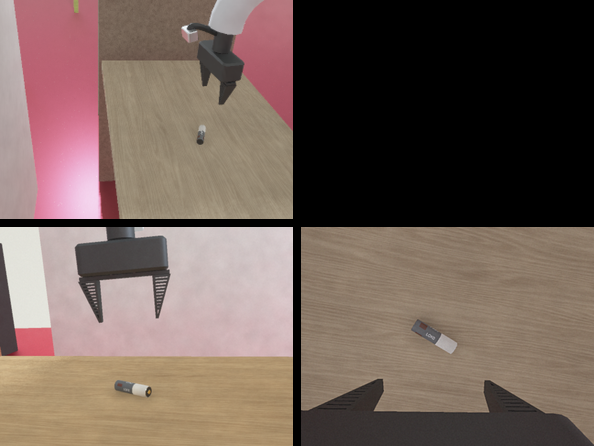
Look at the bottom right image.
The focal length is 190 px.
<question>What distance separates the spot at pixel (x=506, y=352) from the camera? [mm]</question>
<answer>around 283 mm</answer>
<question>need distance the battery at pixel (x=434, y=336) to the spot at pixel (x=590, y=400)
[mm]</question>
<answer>around 276 mm</answer>
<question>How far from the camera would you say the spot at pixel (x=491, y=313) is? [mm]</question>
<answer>around 268 mm</answer>
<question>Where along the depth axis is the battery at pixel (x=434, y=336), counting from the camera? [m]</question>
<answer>around 0.255 m</answer>
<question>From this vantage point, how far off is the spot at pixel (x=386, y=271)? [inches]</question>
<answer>around 9.8 in</answer>
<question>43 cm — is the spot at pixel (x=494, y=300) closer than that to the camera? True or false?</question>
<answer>true</answer>
